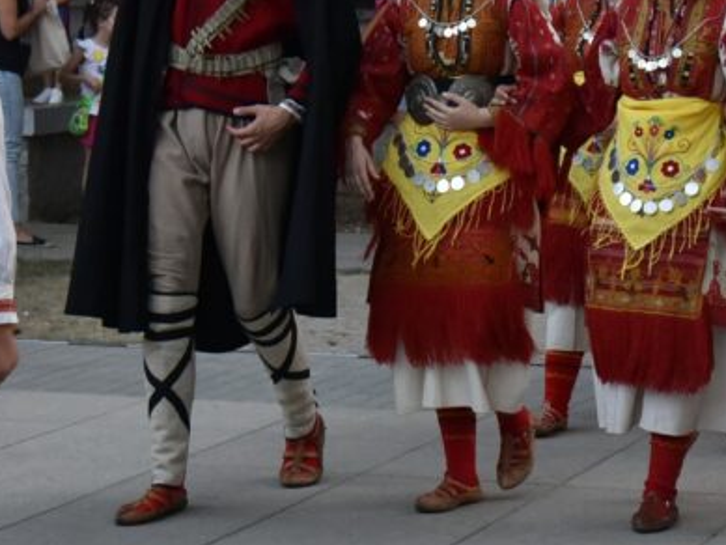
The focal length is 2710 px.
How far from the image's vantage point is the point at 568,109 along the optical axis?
26.7 feet

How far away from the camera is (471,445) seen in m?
8.31

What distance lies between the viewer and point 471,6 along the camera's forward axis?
26.8ft

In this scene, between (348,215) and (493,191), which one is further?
(348,215)

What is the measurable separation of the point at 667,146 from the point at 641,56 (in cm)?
28

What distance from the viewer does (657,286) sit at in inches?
307

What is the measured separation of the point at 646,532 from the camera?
7871mm

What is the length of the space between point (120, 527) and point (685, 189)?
193 centimetres

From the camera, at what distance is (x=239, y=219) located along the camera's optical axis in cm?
804

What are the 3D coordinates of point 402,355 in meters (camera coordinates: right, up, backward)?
(0.12, -0.25, -8.23)

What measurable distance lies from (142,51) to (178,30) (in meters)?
0.12

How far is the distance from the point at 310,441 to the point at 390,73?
1.24 meters

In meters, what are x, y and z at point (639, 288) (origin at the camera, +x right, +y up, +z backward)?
(0.80, -0.05, -7.83)

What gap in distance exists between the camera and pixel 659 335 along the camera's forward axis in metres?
7.80

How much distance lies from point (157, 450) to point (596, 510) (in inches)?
53.0

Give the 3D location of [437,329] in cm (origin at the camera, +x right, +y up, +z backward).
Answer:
(22, -17, -815)

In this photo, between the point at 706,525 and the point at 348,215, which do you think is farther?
the point at 348,215

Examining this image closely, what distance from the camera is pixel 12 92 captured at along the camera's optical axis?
1560 centimetres

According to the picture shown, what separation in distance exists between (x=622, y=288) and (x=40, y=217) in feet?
31.5

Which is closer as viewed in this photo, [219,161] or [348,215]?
[219,161]

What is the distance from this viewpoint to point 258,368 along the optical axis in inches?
437
